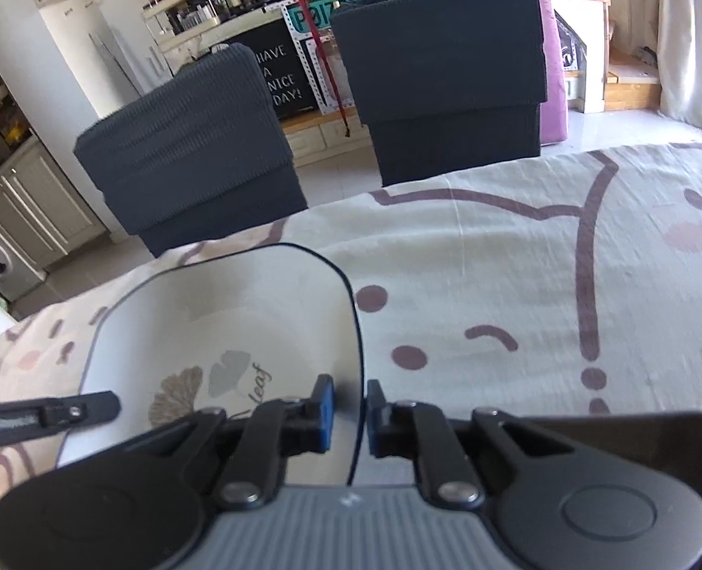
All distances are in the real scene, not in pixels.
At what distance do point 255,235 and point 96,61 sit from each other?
2000 millimetres

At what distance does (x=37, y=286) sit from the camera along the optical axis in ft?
6.771

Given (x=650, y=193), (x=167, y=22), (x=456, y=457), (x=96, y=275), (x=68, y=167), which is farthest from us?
(x=96, y=275)

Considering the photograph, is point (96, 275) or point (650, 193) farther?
point (96, 275)

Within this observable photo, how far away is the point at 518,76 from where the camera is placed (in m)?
0.579

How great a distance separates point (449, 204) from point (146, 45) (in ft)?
7.406

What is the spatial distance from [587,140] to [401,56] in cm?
141.0

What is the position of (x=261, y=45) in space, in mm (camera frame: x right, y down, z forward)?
(-397, -1086, 1372)

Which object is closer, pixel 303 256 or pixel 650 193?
pixel 303 256

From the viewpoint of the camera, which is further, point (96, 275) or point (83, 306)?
point (96, 275)

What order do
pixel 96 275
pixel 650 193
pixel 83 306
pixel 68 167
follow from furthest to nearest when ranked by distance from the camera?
pixel 96 275, pixel 68 167, pixel 83 306, pixel 650 193

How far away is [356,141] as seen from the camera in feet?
5.616

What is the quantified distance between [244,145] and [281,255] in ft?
1.757

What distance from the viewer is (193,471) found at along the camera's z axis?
0.201 feet

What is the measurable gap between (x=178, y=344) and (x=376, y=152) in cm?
66.6

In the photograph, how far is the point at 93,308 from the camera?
12.39 inches

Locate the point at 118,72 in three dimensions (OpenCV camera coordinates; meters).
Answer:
(-1.308, -1.225, 1.514)

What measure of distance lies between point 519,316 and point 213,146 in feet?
1.982

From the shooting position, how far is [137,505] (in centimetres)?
4.5

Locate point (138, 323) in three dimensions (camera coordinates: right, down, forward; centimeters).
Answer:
(-12.6, 2.2, 19.1)

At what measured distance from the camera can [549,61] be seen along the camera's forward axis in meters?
1.194

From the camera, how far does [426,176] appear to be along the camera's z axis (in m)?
0.792

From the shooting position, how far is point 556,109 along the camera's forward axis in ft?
4.388
